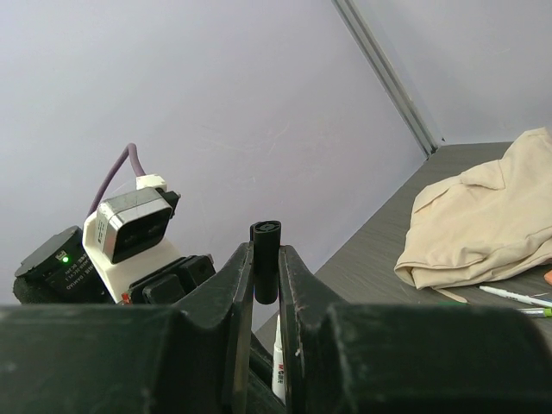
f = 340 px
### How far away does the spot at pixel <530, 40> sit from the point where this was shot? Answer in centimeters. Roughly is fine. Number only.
57

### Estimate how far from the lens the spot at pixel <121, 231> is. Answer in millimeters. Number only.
206

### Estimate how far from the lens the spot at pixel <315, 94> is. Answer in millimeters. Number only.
823

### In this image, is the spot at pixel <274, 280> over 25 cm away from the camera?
Nope.

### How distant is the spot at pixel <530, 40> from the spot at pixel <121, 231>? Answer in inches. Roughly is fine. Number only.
28

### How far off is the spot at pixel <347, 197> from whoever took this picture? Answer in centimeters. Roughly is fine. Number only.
89

